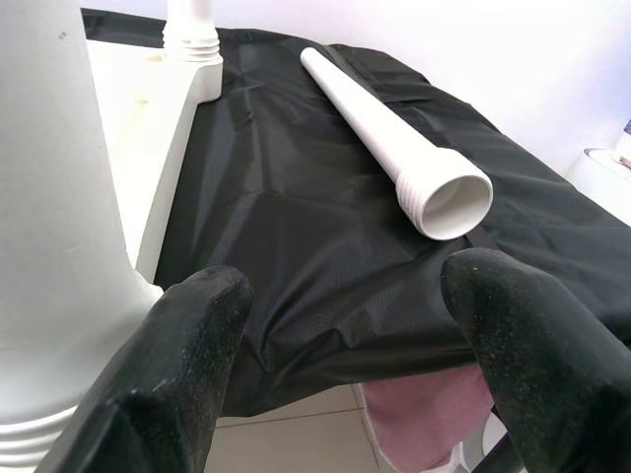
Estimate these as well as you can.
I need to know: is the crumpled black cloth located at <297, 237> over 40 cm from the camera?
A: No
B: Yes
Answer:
A
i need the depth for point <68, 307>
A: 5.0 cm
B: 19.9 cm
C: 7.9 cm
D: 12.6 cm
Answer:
C
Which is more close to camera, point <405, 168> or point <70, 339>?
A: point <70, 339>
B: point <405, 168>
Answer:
A
